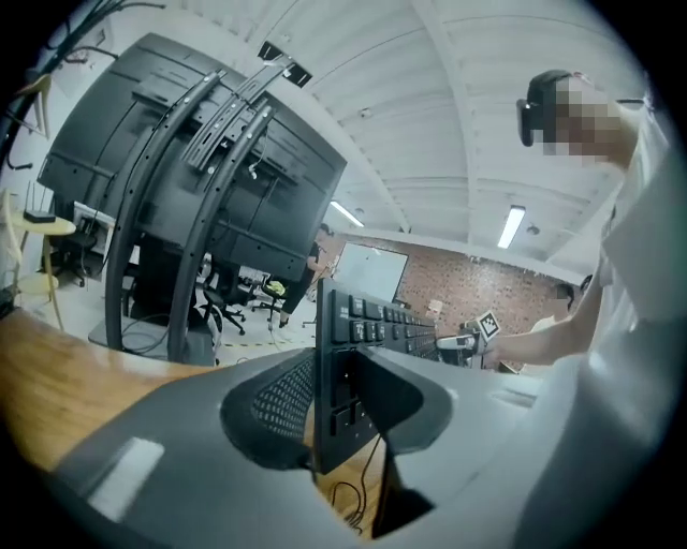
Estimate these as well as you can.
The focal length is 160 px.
Could you check which is nearer to the camera, the point at 353,209 or the point at 384,132?

point at 384,132

If I'm looking through this camera, how far away is the point at 455,339? Give it in centimetres. Roughly is fine. Just the number.

34

How far away does the point at 339,391 sit from the point where this was shot? Give it in centimetres. Roughly is fine. Just the number.

10

What's the spatial distance between the point at 340,330 and the point at 455,339? Give it in centimetres. Roughly is fine. Just the number.

39

